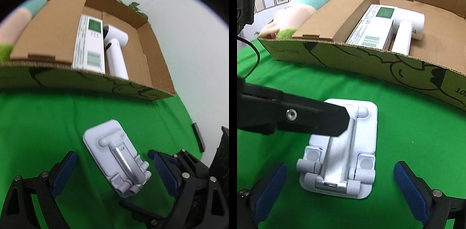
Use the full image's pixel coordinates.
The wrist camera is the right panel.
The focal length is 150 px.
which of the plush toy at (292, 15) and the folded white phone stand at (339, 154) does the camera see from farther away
The plush toy is more distant.
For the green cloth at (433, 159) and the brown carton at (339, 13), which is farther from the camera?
My answer is the brown carton.
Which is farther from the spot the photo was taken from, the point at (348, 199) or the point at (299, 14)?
I think the point at (299, 14).
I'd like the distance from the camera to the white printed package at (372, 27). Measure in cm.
Close to 22.2 cm.
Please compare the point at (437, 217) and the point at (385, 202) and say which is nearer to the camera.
The nearer one is the point at (437, 217).
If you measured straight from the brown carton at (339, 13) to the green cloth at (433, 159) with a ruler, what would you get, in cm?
26.4 cm or so.
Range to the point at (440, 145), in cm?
Roughly 13.6 cm from the viewpoint.
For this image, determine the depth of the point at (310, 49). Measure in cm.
Roughly 19.8 cm from the viewpoint.
